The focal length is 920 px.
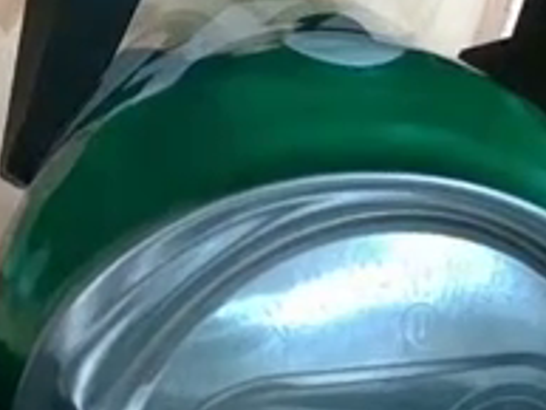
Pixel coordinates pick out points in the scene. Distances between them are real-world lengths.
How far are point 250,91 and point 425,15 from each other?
1.640 ft

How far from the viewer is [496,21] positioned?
1.958 ft

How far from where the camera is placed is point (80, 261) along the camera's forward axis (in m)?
0.071

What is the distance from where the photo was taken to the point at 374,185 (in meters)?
0.066

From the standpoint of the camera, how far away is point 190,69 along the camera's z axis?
0.262 feet

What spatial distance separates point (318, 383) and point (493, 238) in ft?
0.057

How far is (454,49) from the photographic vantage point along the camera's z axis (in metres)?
0.564

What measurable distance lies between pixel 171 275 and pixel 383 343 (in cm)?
1.7

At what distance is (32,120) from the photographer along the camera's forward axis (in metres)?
0.112

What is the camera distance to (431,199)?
0.221 feet

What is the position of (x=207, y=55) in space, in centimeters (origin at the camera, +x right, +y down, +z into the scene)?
(-0.6, -1.4, 8.2)

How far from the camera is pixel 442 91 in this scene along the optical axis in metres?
0.077

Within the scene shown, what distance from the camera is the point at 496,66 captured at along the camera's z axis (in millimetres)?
174

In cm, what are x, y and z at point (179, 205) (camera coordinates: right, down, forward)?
(-0.7, 0.0, 6.7)

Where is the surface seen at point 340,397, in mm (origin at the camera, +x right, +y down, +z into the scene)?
(5, 15, 71)
